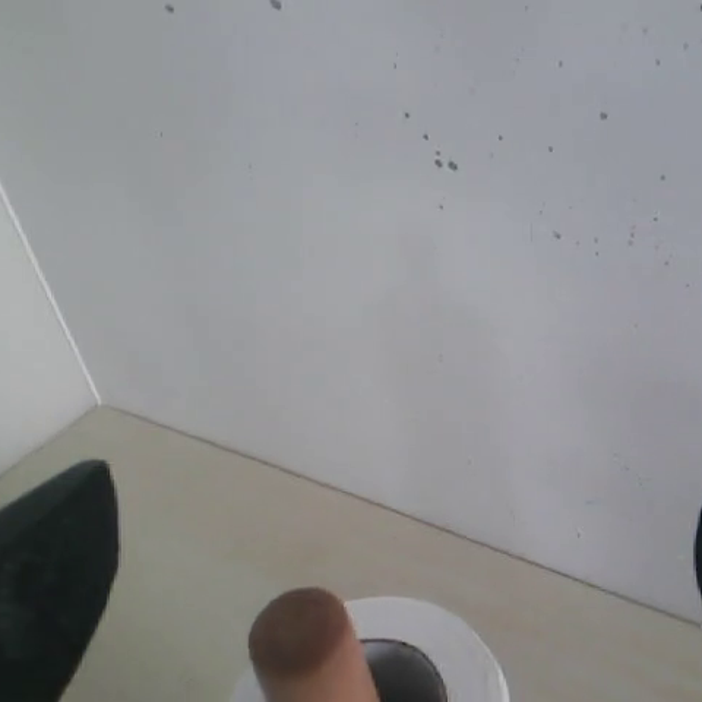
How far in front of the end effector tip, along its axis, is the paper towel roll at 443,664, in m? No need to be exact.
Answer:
0.06 metres
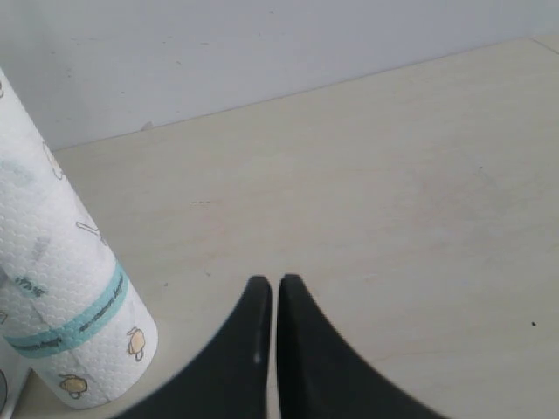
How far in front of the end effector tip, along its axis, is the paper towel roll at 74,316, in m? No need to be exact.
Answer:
0.13 metres
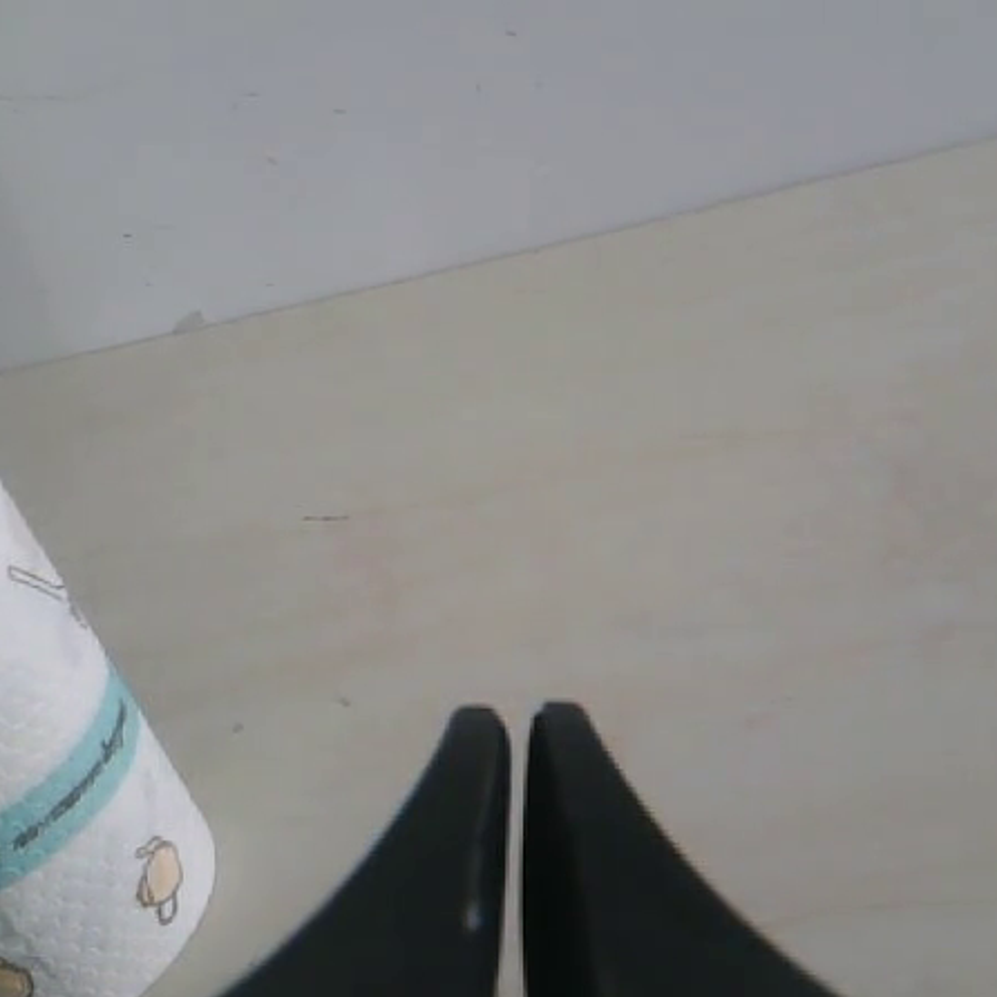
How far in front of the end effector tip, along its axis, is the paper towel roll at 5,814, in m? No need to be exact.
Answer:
0.13 metres
